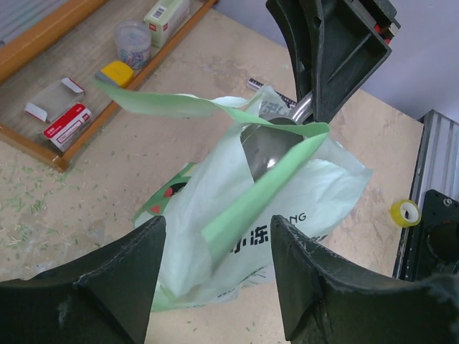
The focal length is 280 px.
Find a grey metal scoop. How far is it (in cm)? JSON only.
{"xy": [262, 140], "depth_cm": 18.9}
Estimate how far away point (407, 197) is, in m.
0.515
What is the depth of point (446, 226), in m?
0.444
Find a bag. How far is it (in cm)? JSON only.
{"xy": [320, 189], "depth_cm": 21.0}
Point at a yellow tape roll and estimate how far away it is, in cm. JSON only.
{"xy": [405, 213], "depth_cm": 49.9}
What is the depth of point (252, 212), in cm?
14.9
